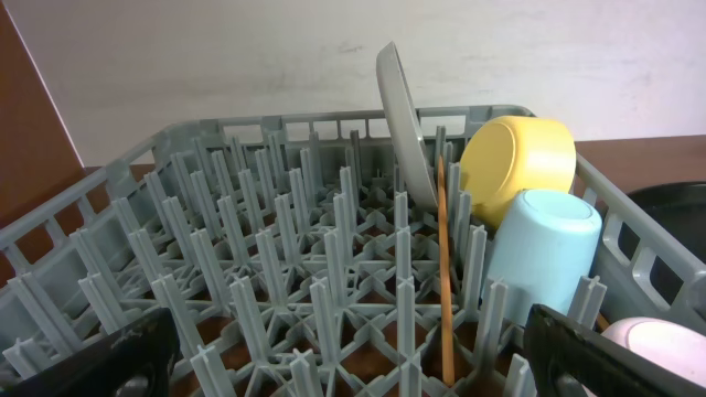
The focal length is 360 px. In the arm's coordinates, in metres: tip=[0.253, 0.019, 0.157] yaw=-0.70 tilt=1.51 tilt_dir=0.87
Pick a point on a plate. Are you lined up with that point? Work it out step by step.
Plate: at (399, 121)
Going straight down, the gripper lands: below the picture
Error right in the picture ≈ 0.037 m
Error up in the picture ≈ 0.225 m
Picture right, in the arm's axes = (cos(yaw), sin(yaw)) = (cos(-0.70), sin(-0.70)) = (0.765, -0.644)
Picture up, in the arm's axes = (-sin(yaw), cos(yaw)) = (0.644, 0.765)
Move = error right · picture right + error up · picture up = 0.037 · (0.765, -0.644) + 0.225 · (0.644, 0.765) = (0.173, 0.148) m
Goal = tip + move = (0.253, 0.019) + (0.173, 0.148) = (0.426, 0.167) m
Distance to move = √(0.173² + 0.148²) = 0.228 m
Lined up (within 0.02 m)? 0.228 ≥ 0.02, so no
